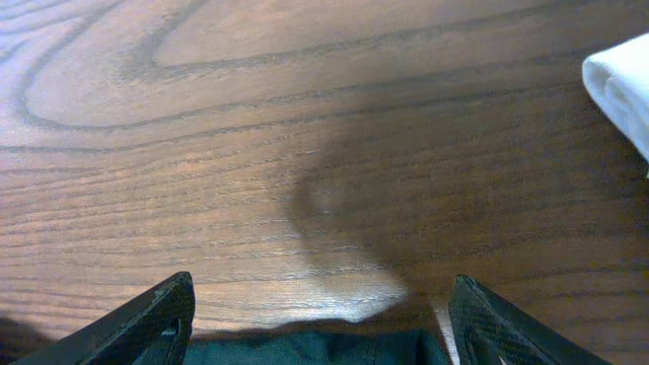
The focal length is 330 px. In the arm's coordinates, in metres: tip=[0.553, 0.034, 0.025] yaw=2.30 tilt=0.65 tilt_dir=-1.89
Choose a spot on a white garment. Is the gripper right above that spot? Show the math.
White garment: at (616, 67)
Where the gripper would land: (351, 283)
Gap right in the image ~ 0.080 m
Gap up in the image ~ 0.065 m
Image right, in the arm's axes = (cos(yaw), sin(yaw)) = (cos(2.30), sin(2.30)) = (-0.666, 0.746)
Image up, in the arm's axes = (-sin(yaw), cos(yaw)) = (-0.746, -0.666)
Move = gap right * image right + gap up * image up = 0.080 * (-0.666, 0.746) + 0.065 * (-0.746, -0.666) = (-0.102, 0.016) m
Target = tip + move = (0.553, 0.034) + (-0.102, 0.016) = (0.451, 0.050) m
Distance to move = sqrt((-0.102)**2 + 0.016**2) = 0.103 m
Lined up (within 0.02 m)? 0.103 >= 0.02, so no
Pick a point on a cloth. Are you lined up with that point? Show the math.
Cloth: at (409, 348)
Where the gripper would land: (351, 283)
Gap right in the image ~ 0.021 m
Gap up in the image ~ -0.020 m
Image right, in the arm's axes = (cos(yaw), sin(yaw)) = (cos(2.30), sin(2.30)) = (-0.666, 0.746)
Image up, in the arm's axes = (-sin(yaw), cos(yaw)) = (-0.746, -0.666)
Move = gap right * image right + gap up * image up = 0.021 * (-0.666, 0.746) + (-0.020) * (-0.746, -0.666) = (0.001, 0.029) m
Target = tip + move = (0.553, 0.034) + (0.001, 0.029) = (0.554, 0.063) m
Distance to move = sqrt(0.001**2 + 0.029**2) = 0.029 m
Lined up (within 0.02 m)? 0.029 >= 0.02, so no
